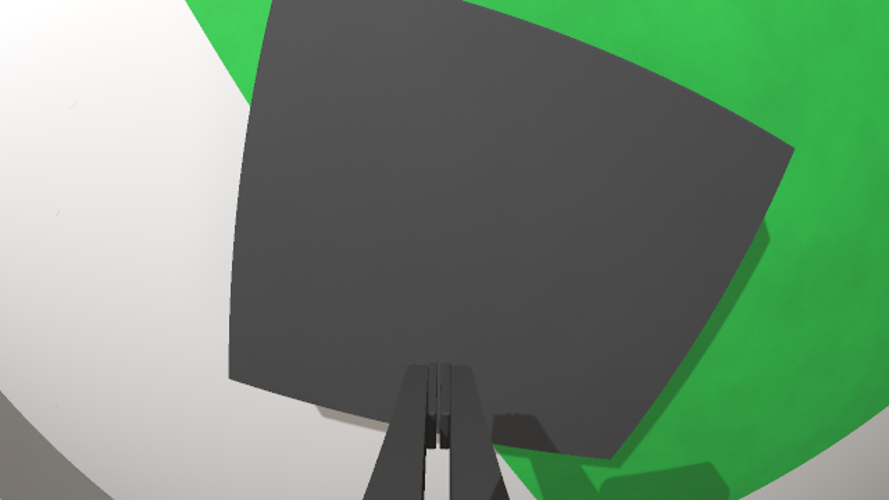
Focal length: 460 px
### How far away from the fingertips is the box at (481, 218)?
~0.042 m

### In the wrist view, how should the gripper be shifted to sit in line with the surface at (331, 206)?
0.027 m left; 0.025 m up

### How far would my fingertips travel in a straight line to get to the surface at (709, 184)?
~0.086 m

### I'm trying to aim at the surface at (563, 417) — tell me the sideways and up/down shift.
0.041 m right; 0.049 m down

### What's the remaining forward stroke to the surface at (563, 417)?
~0.033 m

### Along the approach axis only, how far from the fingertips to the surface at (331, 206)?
~0.034 m

